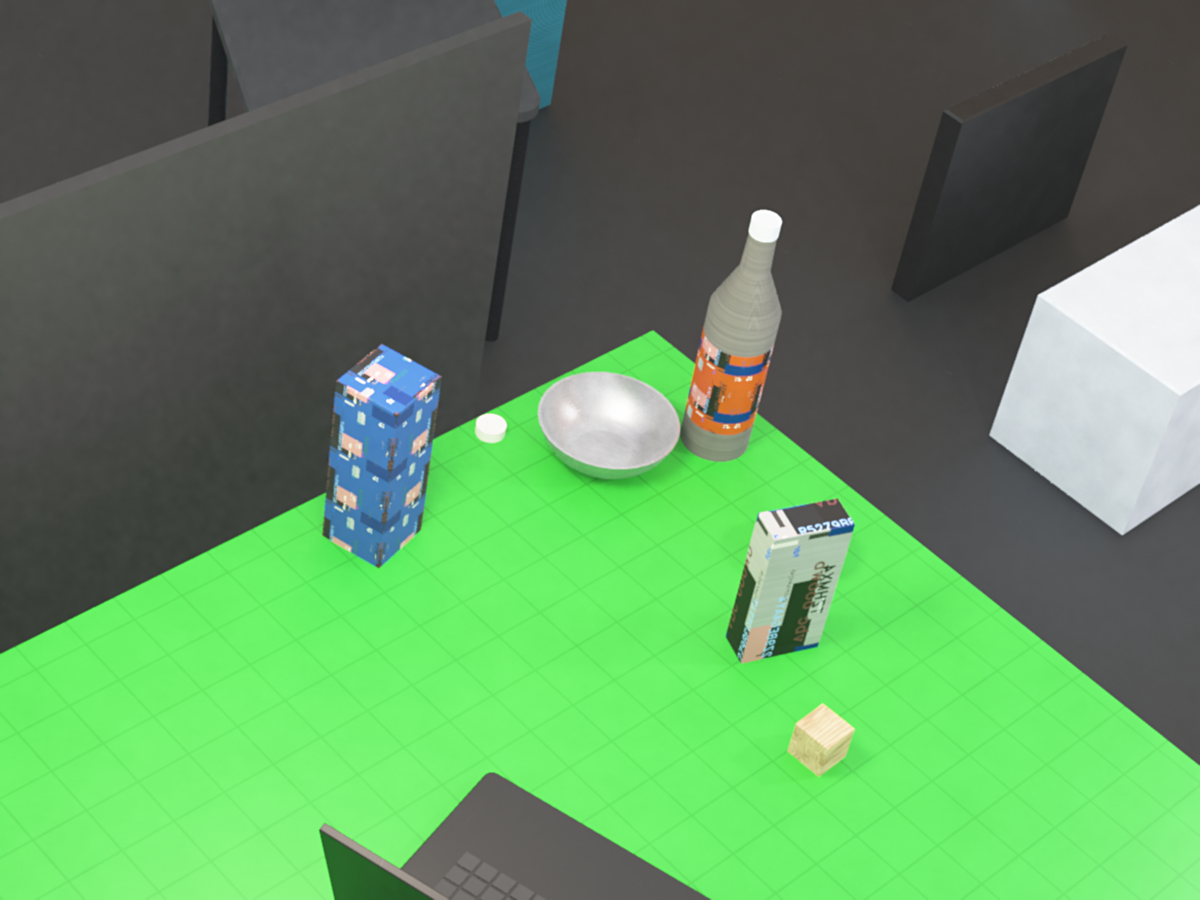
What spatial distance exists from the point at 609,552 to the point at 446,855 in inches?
17.31

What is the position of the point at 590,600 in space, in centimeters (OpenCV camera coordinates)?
(-1.0, 15.1, 236.9)

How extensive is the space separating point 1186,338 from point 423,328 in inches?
51.73

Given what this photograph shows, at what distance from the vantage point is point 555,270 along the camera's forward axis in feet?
13.005

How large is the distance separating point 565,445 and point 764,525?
35.8 cm

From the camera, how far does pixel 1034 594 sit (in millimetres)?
3556

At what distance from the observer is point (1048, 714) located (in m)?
2.345

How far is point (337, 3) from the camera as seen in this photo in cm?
362.5

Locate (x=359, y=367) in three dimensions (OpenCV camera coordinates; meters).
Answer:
(-0.230, -0.079, 2.257)

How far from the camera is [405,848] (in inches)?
83.07

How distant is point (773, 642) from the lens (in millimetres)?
2330

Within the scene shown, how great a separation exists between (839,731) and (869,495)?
4.783ft

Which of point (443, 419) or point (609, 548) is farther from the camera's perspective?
point (443, 419)

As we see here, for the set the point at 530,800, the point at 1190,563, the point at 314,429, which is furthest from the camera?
the point at 1190,563

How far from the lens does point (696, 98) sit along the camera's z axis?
14.450 feet

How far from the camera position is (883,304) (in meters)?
4.026

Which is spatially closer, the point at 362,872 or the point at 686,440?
the point at 362,872
